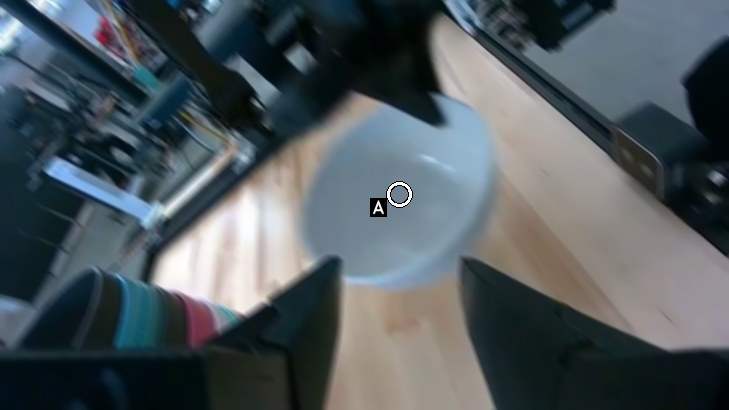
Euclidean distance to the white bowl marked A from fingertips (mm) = 187
